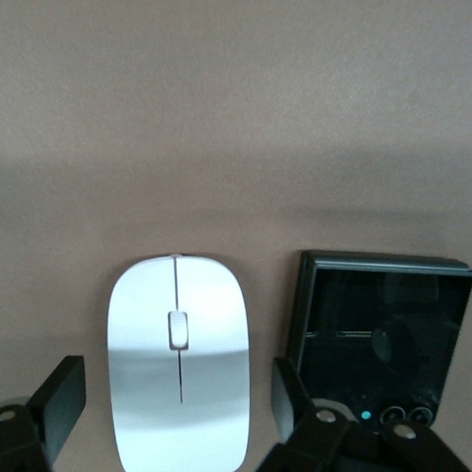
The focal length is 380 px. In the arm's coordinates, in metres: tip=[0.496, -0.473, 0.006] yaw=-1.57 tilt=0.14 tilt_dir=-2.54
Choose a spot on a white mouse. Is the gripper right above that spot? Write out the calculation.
White mouse: pixel (179, 364)
Where the gripper would land: (177, 384)
Gap right in the picture ~ 0.001 m
Gap up in the picture ~ 0.015 m
Picture right, in the arm's axes = (cos(yaw), sin(yaw)) = (cos(-1.57), sin(-1.57)) = (0.001, -1.000)
Picture up, in the arm's axes = (-sin(yaw), cos(yaw)) = (1.000, 0.001)
Move = gap right * picture right + gap up * picture up = 0.001 * (0.001, -1.000) + 0.015 * (1.000, 0.001) = (0.015, -0.001) m
New position = tip + move = (0.496, -0.473) + (0.015, -0.001) = (0.511, -0.474) m
Length of the move = sqrt(0.015**2 + (-0.001)**2) = 0.015 m
Lined up (within 0.02 m)? 0.015 < 0.02, so yes
